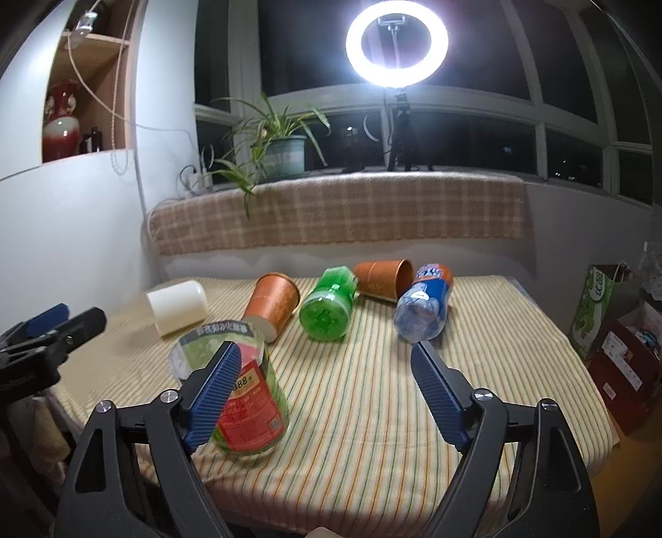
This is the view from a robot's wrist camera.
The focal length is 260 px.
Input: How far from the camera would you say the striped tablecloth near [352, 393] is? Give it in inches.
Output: 9 inches
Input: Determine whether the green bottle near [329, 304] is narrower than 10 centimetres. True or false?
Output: True
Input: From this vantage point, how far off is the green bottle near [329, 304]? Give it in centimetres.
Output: 30 centimetres
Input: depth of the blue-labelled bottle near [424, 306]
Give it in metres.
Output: 0.27 metres
